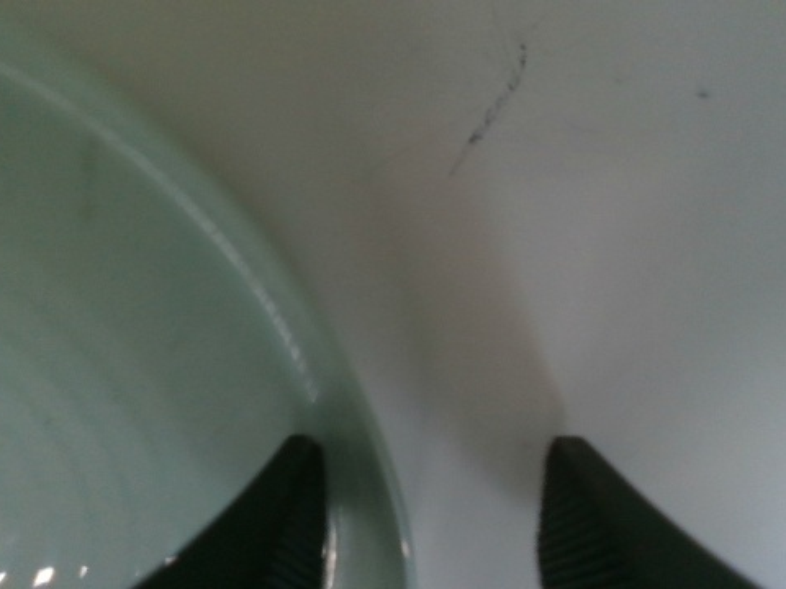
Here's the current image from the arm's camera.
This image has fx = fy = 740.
Along the line the hand is pointing, how far ahead of the fingertips does the thin dark scratch at (475,138) lie in cm?
0.6

How far must the arm move sideways so the gripper is aligned with the mint green bowl at (67,328) in cm? Use signs: + is right.
-5.6

Horizontal and vertical move so the jaws point at the thin dark scratch at (475,138) in cm? Use signs: + is right and down.
(0.5, -5.6)

